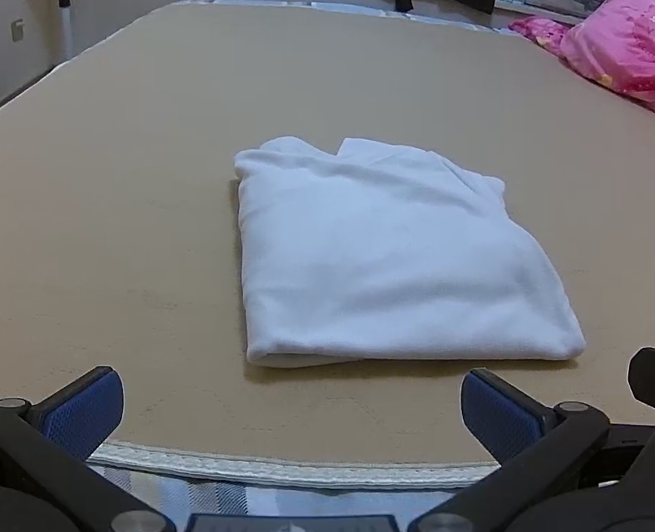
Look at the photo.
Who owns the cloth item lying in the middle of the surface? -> The photo can't show who owns it.
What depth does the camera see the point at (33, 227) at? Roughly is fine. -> 43 cm.
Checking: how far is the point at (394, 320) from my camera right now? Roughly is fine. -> 35 cm.
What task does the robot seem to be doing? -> It seems to be folding a piece of cloth or clothing on a flat surface.
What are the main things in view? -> Folded white cloth, tan surface, pink fabric, two gripper fingers with blue pads
